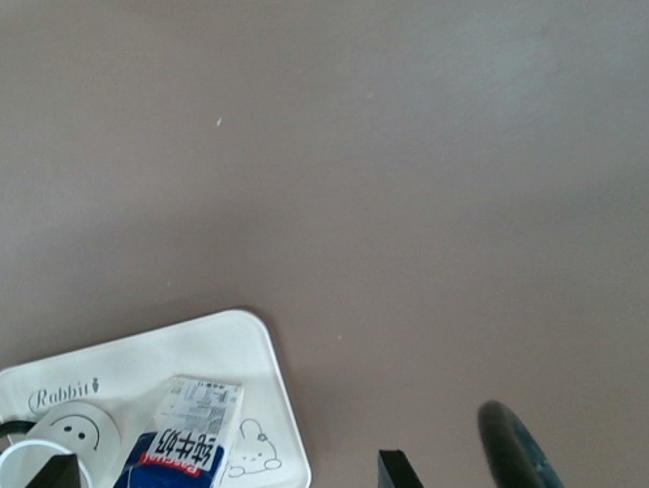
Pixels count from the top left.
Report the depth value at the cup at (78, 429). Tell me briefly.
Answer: Around 0.485 meters.
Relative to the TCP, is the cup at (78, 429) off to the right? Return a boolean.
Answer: False
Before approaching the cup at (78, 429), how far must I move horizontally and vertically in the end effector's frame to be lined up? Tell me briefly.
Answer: Go 0.163 meters to the left and 0.125 meters down.
